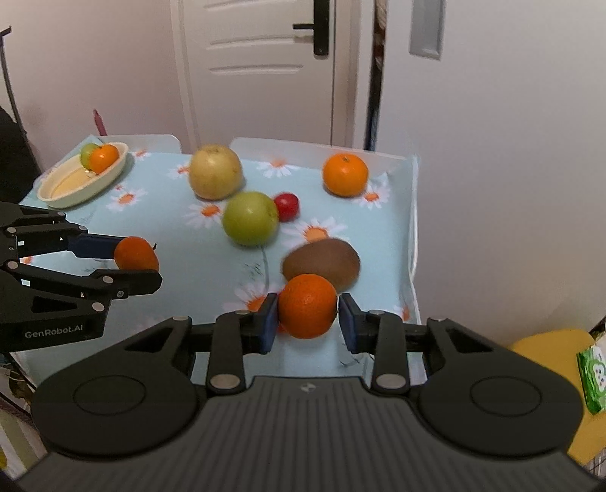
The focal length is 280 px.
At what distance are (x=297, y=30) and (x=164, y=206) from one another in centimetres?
105.8

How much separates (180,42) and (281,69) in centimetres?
59.1

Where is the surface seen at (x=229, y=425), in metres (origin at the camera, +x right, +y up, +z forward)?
(-0.014, -0.036, 0.042)

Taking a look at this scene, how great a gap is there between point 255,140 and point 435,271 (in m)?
0.456

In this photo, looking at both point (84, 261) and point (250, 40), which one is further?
point (250, 40)

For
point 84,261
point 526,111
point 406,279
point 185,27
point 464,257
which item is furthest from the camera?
point 185,27

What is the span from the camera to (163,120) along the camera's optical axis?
1261 millimetres

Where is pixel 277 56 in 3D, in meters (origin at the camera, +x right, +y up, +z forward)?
(-0.128, 0.784, 1.088)

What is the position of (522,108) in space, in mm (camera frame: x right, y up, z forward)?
(333, 191, 308)

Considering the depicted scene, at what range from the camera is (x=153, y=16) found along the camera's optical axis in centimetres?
90.7

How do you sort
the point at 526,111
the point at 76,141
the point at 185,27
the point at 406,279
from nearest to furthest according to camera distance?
the point at 406,279
the point at 526,111
the point at 76,141
the point at 185,27

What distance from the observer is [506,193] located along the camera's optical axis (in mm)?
408

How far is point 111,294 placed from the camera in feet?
0.424

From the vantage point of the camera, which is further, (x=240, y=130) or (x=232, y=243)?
(x=240, y=130)

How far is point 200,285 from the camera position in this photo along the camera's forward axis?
250 mm

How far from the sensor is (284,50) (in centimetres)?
106.4

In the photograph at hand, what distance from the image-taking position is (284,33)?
100.7 centimetres

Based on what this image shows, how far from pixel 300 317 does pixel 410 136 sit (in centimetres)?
37.4

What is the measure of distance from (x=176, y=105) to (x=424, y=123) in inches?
54.81

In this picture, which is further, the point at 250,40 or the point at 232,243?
the point at 250,40

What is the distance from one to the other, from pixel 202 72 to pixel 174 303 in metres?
1.389

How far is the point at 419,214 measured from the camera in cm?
49.4

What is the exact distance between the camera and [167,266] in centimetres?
26.5
